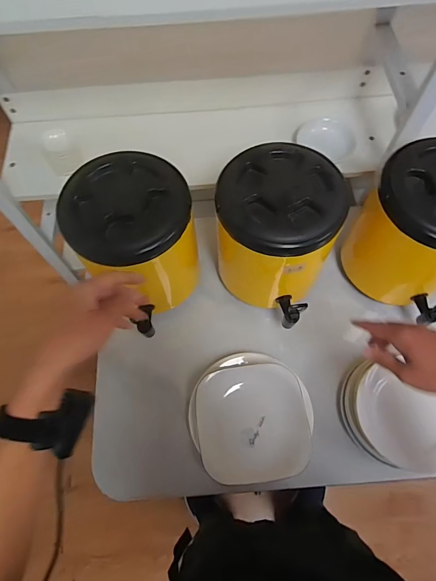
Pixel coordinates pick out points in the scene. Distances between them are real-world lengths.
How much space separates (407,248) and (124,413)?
656mm

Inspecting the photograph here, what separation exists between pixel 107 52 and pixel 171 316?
2.586 feet

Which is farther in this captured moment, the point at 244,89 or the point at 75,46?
the point at 244,89

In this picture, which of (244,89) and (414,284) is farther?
(244,89)

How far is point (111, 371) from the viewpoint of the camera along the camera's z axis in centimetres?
74.5

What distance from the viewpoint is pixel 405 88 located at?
0.733 metres

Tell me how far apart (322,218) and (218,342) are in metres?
0.386

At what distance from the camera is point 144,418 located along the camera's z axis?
75.5 cm

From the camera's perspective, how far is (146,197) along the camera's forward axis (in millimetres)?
583

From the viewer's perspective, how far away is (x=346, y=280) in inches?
32.27

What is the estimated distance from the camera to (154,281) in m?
0.775

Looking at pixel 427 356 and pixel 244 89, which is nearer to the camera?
pixel 427 356

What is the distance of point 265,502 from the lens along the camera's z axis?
130.6 cm

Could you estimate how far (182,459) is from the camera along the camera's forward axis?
0.753 metres

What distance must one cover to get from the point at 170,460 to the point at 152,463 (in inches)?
1.41

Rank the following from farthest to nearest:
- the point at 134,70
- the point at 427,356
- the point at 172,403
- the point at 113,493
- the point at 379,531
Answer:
the point at 379,531
the point at 134,70
the point at 172,403
the point at 113,493
the point at 427,356

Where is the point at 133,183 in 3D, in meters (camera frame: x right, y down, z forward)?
(-0.136, -0.172, 0.589)

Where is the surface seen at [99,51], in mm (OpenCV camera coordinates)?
(-329, -664, 1017)

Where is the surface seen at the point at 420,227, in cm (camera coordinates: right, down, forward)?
(32.1, -9.9, 57.8)

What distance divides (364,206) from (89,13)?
0.680 m

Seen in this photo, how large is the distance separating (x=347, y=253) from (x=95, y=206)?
0.536 meters

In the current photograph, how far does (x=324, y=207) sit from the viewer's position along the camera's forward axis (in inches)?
22.91

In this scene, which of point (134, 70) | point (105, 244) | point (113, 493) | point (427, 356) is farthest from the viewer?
point (134, 70)
